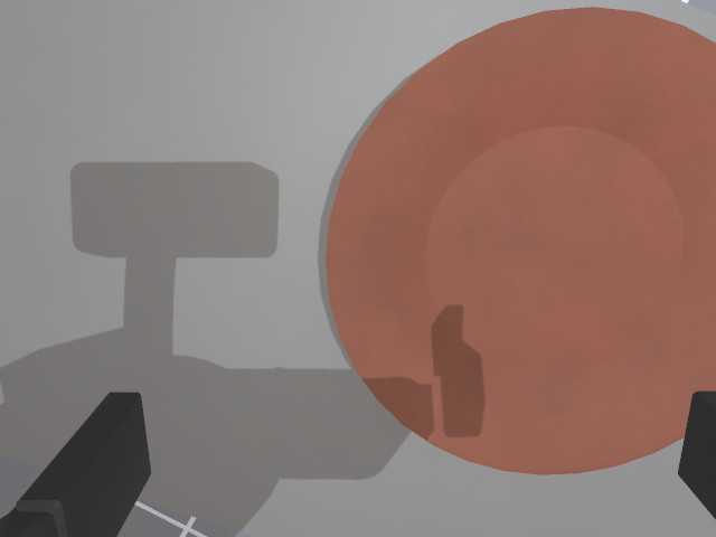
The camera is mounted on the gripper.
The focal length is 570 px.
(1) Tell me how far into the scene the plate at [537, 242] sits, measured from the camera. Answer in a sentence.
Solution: The depth is 229 millimeters.
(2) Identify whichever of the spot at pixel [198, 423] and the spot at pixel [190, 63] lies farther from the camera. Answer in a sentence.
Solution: The more distant is the spot at pixel [198, 423].
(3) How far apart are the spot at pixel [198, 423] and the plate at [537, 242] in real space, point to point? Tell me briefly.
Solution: Estimated: 169 millimeters.
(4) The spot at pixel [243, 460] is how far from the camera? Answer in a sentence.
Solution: I'd estimate 264 millimeters.
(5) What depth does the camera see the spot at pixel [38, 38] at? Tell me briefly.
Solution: Roughly 219 millimeters.
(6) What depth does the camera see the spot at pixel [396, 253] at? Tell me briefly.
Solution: Roughly 227 millimeters.
